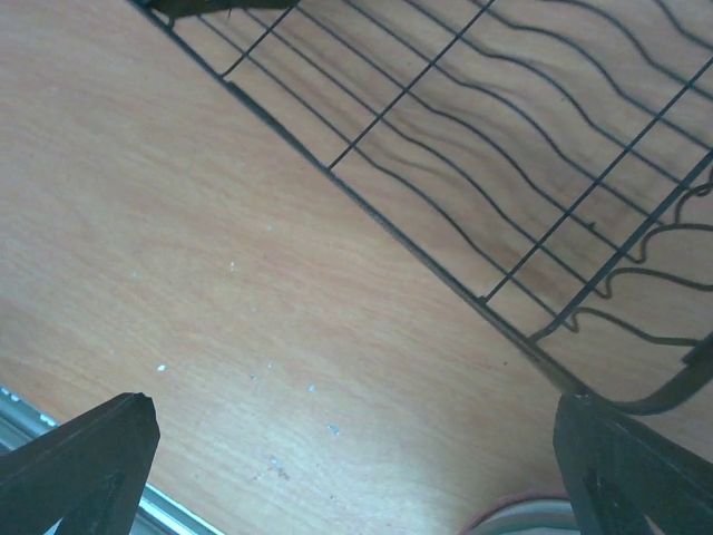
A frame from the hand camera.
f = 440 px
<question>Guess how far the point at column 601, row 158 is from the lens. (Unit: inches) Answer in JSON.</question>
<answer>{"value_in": 11.1}</answer>
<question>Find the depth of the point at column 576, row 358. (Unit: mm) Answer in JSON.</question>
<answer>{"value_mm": 266}</answer>
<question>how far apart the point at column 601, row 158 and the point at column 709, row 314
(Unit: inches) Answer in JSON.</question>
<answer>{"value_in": 4.5}</answer>
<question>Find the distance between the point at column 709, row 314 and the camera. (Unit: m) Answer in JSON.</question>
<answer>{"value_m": 0.256}</answer>
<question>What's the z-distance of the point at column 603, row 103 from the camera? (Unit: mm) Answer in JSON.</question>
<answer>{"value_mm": 289}</answer>
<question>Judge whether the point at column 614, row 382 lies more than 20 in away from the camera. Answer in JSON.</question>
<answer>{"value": false}</answer>
